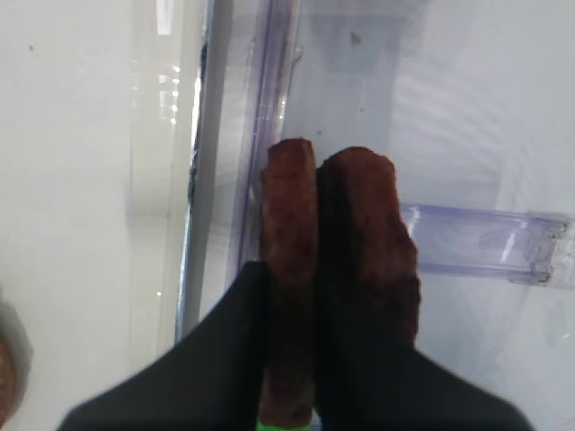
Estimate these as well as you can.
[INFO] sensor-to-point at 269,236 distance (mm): 111
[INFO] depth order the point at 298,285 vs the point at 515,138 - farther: point at 515,138
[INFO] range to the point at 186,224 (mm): 190
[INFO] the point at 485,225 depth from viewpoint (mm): 216
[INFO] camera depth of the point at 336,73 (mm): 183
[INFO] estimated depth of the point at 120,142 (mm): 175
